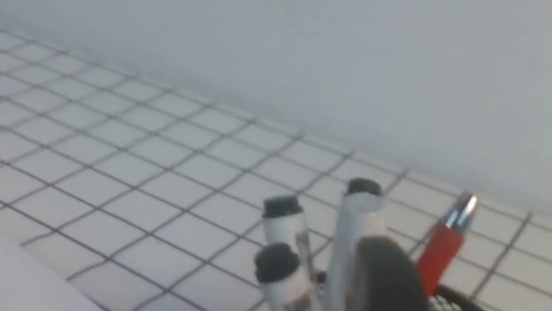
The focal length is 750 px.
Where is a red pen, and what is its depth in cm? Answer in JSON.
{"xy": [445, 245], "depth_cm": 29.1}
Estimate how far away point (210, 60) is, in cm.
68.8
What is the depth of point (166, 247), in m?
0.48
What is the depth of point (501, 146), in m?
0.56
